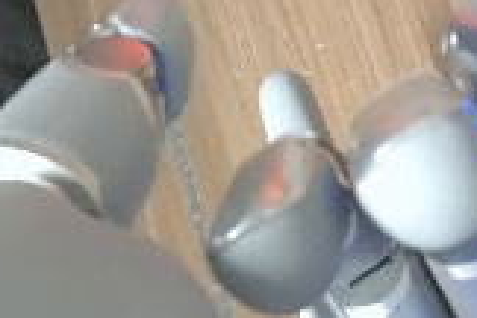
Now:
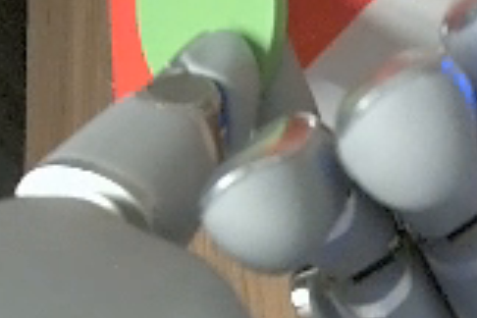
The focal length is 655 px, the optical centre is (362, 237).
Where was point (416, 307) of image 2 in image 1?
moved
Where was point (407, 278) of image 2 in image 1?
moved
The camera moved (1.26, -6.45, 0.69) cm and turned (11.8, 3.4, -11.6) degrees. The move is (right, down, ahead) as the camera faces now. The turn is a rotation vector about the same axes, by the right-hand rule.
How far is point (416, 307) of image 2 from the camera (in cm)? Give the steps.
In image 1: it moved, so can't triangulate
Depth by eye ≈ 9.4 cm
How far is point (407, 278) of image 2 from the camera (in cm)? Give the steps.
In image 1: it moved, so can't triangulate
Depth by eye ≈ 9.3 cm
